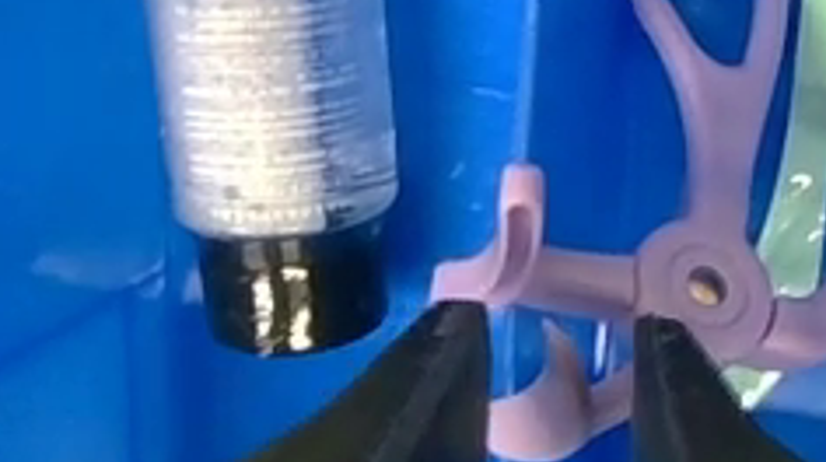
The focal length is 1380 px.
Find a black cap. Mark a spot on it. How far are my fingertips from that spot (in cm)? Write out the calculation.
Where the fingertips would meet: at (549, 338), depth ~ 14.9 cm
Black cap: at (295, 295), depth ~ 21.0 cm
Forward = object depth - fingertip depth = 21.0 - 14.9 = 6.1 cm
Right of the fingertips ~ -4.1 cm
Down from the fingertips ~ 0.0 cm
Straight-line distance = sqrt(forward**2 + right**2 + down**2) = sqrt(6.1**2 + (-4.1)**2 + 0.0**2) = 7.3 cm
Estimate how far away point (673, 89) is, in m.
0.213
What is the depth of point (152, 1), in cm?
19.8
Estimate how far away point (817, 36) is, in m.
0.205
